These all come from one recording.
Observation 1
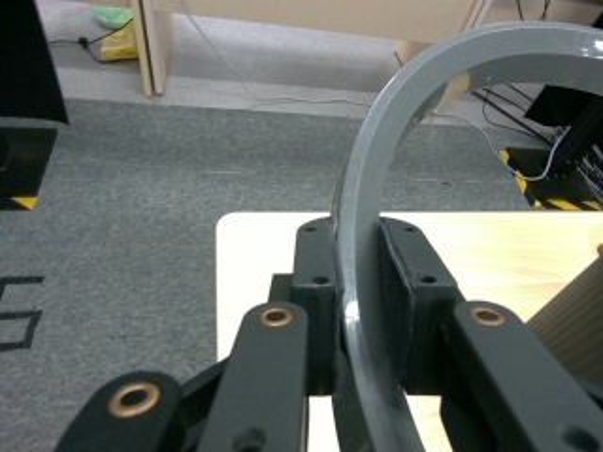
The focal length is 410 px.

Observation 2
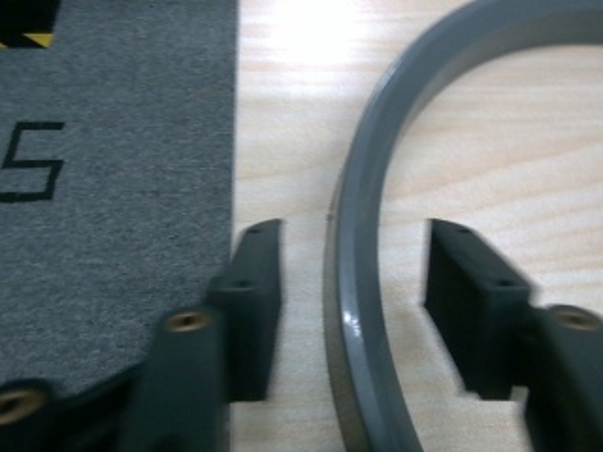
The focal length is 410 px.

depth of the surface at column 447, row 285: 0.08 m.
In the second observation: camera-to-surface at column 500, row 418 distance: 0.10 m.
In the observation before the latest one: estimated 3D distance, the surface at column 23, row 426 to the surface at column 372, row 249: 1.07 m.
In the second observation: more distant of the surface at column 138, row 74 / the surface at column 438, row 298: The surface at column 138, row 74.
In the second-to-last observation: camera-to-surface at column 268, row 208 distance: 1.35 m.
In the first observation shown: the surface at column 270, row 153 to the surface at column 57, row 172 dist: 0.69 m.
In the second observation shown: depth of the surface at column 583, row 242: 0.13 m.
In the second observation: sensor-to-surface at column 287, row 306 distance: 0.11 m.
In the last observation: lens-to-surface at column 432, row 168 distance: 0.14 m.
